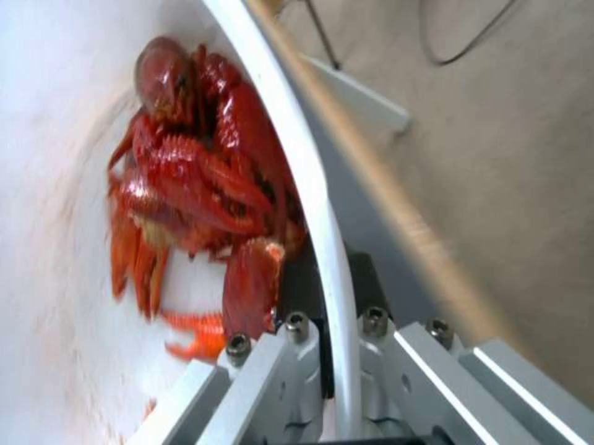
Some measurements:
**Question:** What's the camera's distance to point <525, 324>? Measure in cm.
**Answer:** Its depth is about 74.4 cm.

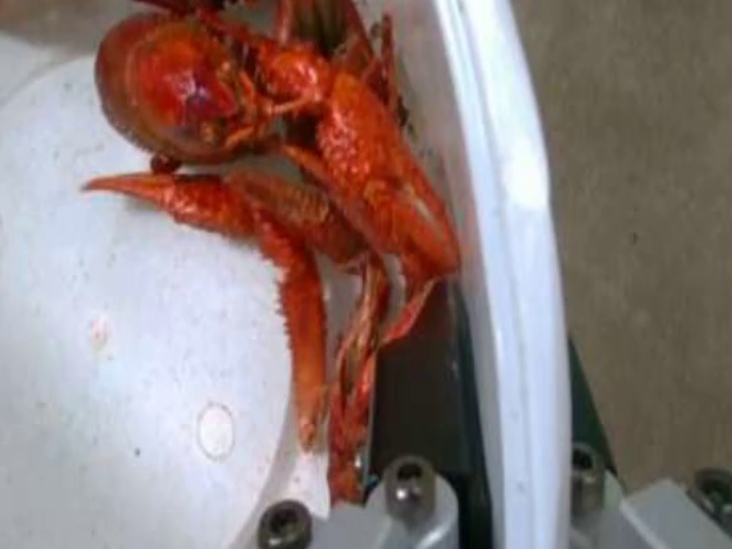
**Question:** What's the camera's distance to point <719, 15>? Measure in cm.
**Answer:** Its depth is about 60.9 cm.

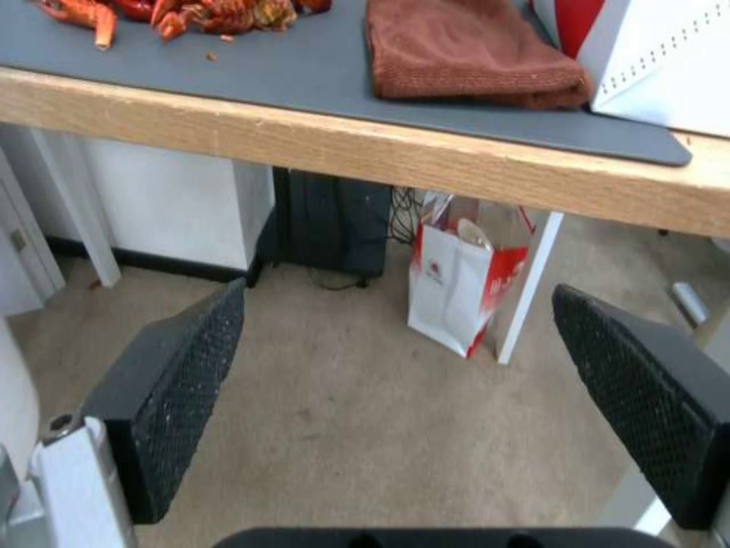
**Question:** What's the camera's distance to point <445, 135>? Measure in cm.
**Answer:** Its depth is about 21.2 cm.

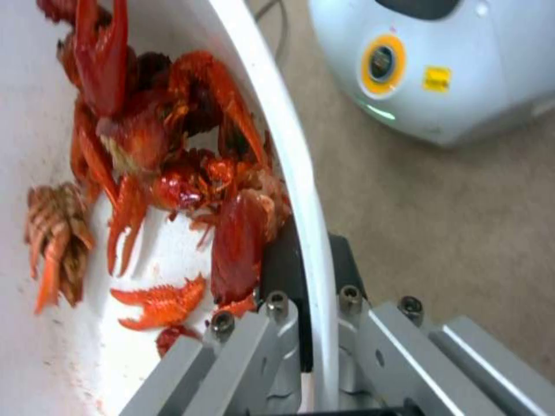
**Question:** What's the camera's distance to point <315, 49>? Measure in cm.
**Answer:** Its depth is about 89.7 cm.

